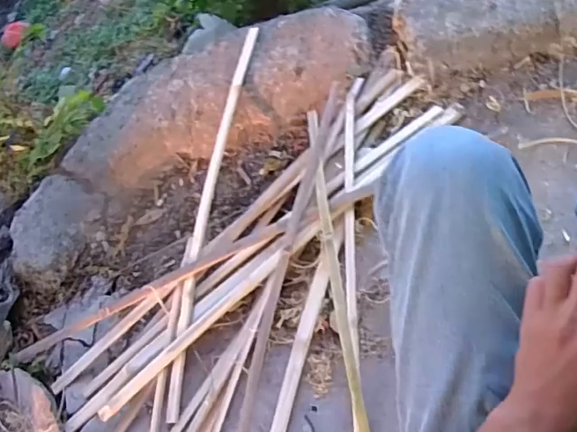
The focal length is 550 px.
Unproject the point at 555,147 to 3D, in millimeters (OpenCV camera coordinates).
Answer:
(497, -134, 933)

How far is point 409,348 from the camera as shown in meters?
0.440

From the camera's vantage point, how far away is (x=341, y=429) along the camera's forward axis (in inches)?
32.42

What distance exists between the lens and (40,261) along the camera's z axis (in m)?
1.168

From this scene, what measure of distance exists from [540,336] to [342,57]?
3.008 ft

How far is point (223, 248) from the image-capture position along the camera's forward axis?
1.067 m

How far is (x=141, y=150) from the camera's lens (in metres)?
1.270

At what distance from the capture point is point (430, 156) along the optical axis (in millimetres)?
435

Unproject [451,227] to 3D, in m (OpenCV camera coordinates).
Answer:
(0.129, 0.009, 0.418)

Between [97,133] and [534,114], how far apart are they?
100.3 cm

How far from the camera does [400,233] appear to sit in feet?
1.497

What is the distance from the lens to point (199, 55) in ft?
4.169

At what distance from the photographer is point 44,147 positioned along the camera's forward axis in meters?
1.334

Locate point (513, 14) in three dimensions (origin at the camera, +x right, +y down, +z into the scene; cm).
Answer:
(44.4, -43.1, 101.2)
